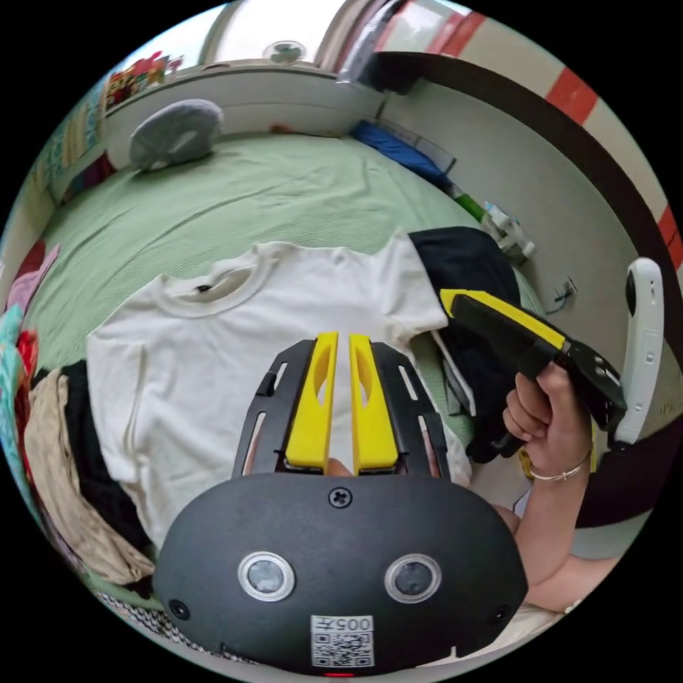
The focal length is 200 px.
- distance to the spot at pixel (x=428, y=340) minus distance to the spot at pixel (x=246, y=374): 0.11 m.
- distance from the spot at pixel (x=428, y=340) to the spot at pixel (x=223, y=298): 0.41 m.
- which nearer the spot at pixel (x=213, y=329) vs the spot at pixel (x=345, y=189): The spot at pixel (x=213, y=329).
- the spot at pixel (x=213, y=329)–the spot at pixel (x=318, y=198) distance: 0.49 m.
- sensor-to-spot at pixel (x=434, y=270) distance: 0.35 m.
